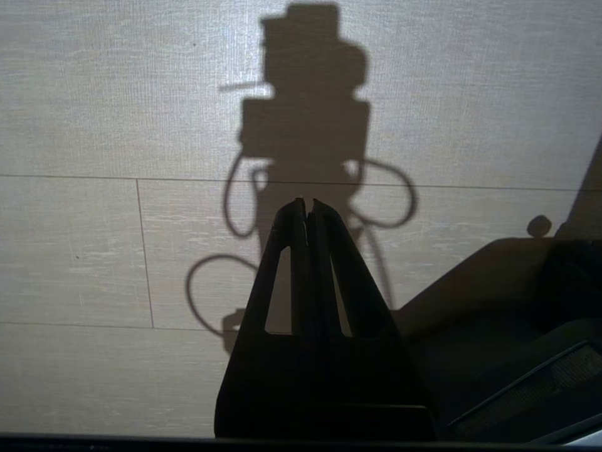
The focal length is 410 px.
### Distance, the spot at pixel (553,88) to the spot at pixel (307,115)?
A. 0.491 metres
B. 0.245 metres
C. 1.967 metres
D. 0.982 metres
B.

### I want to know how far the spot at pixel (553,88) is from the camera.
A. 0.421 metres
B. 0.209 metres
A.

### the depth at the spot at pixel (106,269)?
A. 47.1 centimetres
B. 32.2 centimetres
A.

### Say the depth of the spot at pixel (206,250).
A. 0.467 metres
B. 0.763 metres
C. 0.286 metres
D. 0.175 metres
A.

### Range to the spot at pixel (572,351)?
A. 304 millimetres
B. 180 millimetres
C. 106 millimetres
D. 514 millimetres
A.

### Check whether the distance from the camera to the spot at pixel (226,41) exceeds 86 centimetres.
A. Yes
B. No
B.

